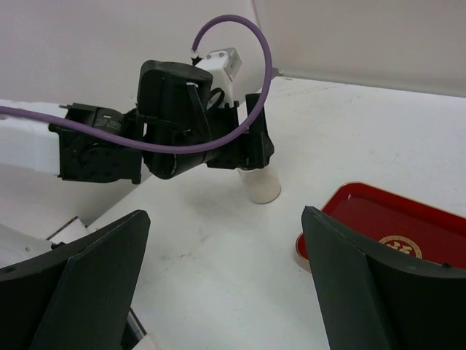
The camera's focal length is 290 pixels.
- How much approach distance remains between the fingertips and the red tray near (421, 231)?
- The red tray near (421, 231) is 114 millimetres ahead.
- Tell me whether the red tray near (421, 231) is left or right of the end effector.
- Confirmed: right.
